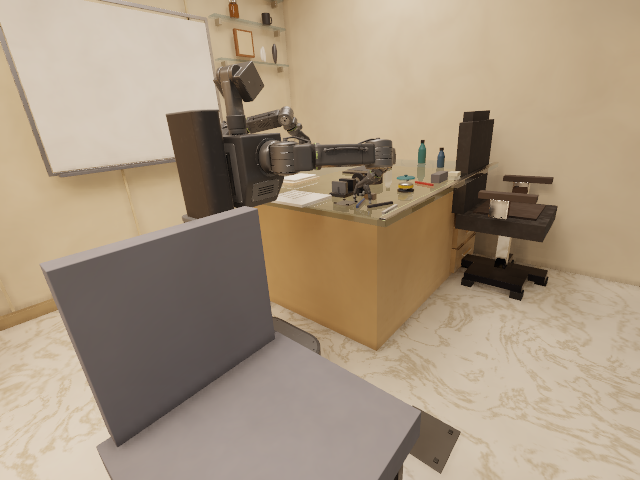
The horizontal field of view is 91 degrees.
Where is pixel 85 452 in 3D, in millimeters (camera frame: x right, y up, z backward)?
(-922, -836, -1244)

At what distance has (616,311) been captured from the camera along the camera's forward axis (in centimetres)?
187.5

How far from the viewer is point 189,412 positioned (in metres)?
0.768

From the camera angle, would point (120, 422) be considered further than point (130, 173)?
No

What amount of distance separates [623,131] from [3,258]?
399.4cm

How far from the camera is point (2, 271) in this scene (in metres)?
2.062

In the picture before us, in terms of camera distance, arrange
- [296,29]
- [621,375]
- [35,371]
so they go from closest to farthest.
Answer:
1. [621,375]
2. [35,371]
3. [296,29]

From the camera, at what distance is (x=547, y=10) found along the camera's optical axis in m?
1.996

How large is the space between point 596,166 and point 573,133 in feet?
0.855

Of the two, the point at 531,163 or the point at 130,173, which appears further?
the point at 130,173

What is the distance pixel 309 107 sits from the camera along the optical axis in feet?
11.349

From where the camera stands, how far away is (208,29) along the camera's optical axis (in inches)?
105.27

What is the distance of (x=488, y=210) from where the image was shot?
83.11 inches

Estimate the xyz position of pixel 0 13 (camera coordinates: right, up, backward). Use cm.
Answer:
(-180.4, 127.9, -178.6)

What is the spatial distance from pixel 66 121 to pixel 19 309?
131.6 centimetres

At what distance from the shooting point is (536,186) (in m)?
2.317

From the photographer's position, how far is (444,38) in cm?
241.5

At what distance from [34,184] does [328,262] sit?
2.038m

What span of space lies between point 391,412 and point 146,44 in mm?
2858

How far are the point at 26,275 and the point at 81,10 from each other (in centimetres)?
178.8

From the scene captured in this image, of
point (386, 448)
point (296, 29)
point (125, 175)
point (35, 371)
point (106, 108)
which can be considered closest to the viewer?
point (386, 448)

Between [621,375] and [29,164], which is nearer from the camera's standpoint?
[621,375]

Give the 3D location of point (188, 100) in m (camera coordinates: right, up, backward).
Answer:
(-1.105, 1.172, -2.657)
